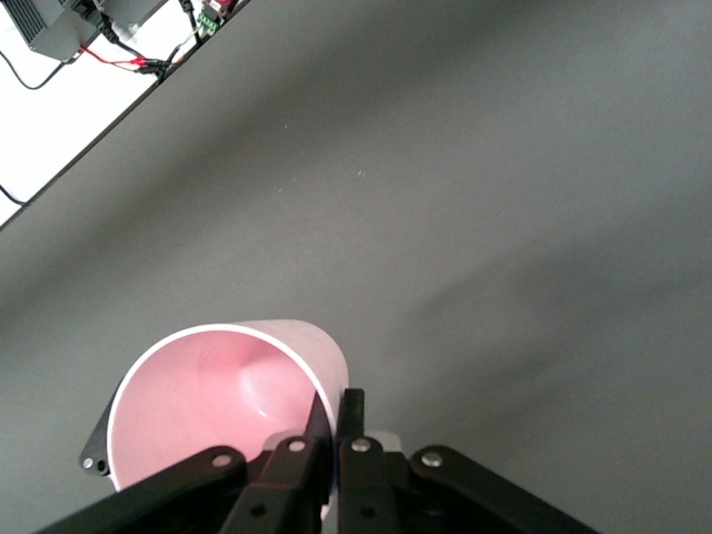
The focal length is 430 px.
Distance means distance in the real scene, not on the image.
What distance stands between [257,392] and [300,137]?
1.115ft

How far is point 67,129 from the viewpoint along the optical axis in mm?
583

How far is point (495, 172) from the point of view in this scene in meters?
0.450

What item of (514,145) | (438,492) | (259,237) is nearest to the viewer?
(438,492)

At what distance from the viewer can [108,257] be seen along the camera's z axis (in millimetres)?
589

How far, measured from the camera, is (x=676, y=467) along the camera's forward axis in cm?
44.0

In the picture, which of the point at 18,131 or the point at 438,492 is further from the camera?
the point at 18,131

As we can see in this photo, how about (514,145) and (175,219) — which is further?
(175,219)

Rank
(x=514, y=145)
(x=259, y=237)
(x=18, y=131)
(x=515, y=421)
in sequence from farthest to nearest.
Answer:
1. (x=18, y=131)
2. (x=259, y=237)
3. (x=515, y=421)
4. (x=514, y=145)

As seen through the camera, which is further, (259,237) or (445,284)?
(259,237)

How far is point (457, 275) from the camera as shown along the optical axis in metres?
0.473

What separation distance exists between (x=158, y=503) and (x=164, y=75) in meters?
0.562

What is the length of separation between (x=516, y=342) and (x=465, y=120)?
0.798 feet

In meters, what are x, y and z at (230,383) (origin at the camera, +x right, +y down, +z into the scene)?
(-0.069, 0.062, 0.231)

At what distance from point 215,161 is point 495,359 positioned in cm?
40.6

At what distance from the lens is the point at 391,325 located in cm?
49.7

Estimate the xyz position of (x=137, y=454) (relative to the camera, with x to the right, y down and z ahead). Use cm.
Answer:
(-8.9, 7.5, 17.2)

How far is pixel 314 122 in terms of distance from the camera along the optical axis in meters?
0.491

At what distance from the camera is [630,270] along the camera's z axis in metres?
0.429

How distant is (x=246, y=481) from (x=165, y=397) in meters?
0.098

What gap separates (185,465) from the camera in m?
0.111

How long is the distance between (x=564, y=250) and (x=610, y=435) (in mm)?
203

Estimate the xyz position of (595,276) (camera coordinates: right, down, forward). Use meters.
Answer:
(0.242, 0.008, 0.438)
